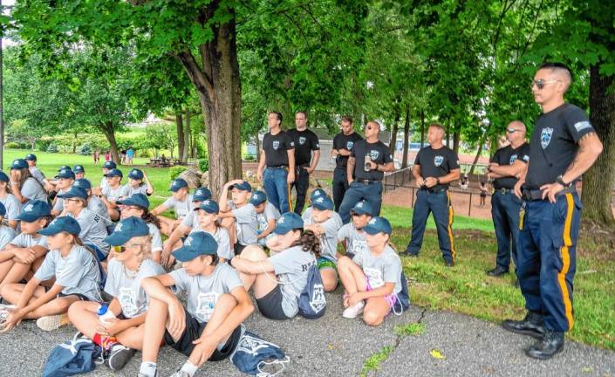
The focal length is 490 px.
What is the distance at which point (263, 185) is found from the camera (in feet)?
27.4

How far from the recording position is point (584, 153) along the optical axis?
3645 mm

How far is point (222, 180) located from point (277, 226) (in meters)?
4.10

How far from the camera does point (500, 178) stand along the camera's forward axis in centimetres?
609

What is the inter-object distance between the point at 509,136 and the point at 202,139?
1792 inches

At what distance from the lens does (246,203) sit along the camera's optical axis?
20.3ft

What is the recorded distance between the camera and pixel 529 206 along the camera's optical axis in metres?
4.04

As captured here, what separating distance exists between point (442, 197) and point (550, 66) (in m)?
3.06

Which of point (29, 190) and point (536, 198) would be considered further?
point (29, 190)

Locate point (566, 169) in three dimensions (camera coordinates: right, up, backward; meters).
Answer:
(2.04, 0.15, -3.84)

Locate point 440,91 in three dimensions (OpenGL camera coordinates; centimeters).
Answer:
(249, 181, -909)

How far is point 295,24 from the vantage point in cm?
1080

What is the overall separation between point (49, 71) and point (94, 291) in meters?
7.50

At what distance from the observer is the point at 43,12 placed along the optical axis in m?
7.81

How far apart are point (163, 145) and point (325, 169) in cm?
2153

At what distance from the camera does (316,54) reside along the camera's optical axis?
1016cm

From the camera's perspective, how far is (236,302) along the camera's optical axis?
3.73 meters

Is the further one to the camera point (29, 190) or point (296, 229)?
point (29, 190)

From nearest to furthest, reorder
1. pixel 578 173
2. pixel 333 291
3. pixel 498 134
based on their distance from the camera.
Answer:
pixel 578 173 < pixel 333 291 < pixel 498 134

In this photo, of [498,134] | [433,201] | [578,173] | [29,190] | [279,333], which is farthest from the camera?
[498,134]

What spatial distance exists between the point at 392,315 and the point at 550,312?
150 centimetres

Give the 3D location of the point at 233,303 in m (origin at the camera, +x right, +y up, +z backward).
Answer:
(-0.56, -0.87, -3.70)

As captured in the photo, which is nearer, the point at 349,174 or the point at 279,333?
the point at 279,333
